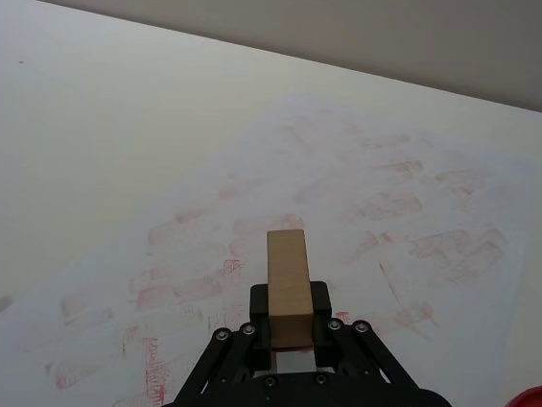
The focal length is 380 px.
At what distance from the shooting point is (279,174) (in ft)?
0.85

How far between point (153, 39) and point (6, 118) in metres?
0.18

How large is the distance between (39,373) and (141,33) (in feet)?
1.23

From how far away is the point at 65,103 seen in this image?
32.2cm

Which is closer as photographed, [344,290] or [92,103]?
[344,290]

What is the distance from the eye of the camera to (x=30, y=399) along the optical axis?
157 millimetres

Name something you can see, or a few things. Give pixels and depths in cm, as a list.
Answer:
- stamp [288,284]: 16.4 cm

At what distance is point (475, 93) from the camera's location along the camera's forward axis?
1.139ft

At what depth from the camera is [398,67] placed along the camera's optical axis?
14.30 inches

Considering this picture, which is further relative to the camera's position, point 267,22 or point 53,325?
point 267,22

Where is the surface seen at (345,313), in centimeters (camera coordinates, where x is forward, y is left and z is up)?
(18.6, -3.7, -5.4)

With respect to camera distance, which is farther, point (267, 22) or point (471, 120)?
point (267, 22)

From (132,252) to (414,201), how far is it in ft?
0.57

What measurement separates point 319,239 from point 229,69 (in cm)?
22.2

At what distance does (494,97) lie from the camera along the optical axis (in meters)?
0.34

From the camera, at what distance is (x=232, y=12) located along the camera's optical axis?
1.312 ft

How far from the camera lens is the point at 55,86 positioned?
1.121 feet

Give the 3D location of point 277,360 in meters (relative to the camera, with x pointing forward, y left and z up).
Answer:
(0.169, -0.003, -0.070)
